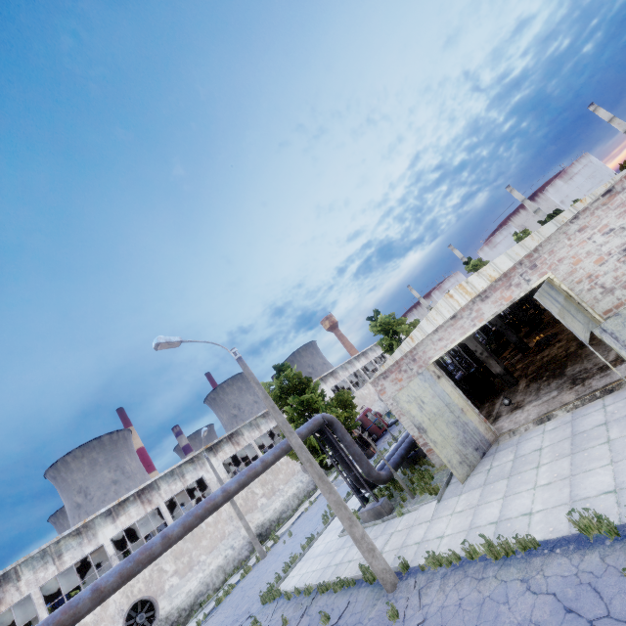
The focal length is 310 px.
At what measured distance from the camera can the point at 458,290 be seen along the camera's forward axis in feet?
40.5

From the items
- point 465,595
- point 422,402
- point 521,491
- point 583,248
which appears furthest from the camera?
point 422,402

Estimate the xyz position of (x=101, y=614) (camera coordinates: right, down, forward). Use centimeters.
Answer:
(-1402, 1997, 2072)

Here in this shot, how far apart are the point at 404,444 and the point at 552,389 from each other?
25.4 ft

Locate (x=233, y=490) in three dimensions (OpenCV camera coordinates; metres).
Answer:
(-2.93, 6.54, 11.52)

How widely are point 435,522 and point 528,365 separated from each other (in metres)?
12.4

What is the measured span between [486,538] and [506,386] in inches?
490

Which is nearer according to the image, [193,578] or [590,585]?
[590,585]

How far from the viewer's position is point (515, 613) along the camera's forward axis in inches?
232

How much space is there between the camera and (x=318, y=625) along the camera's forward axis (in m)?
10.2

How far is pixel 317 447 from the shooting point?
1623cm

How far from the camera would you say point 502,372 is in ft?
56.6

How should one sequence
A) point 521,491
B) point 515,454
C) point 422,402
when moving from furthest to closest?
point 422,402 > point 515,454 > point 521,491

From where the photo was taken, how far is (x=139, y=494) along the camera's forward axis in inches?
1014

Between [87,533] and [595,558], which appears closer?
[595,558]

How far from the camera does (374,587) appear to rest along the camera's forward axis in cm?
994

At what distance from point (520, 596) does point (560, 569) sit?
93 cm

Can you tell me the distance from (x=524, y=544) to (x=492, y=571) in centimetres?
99

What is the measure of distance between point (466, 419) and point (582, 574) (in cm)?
739

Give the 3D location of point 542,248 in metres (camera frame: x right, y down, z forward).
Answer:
(7.76, -2.17, 10.59)

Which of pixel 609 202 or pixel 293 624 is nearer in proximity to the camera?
pixel 609 202

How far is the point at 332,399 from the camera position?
60.8ft

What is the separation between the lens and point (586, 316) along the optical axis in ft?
32.2
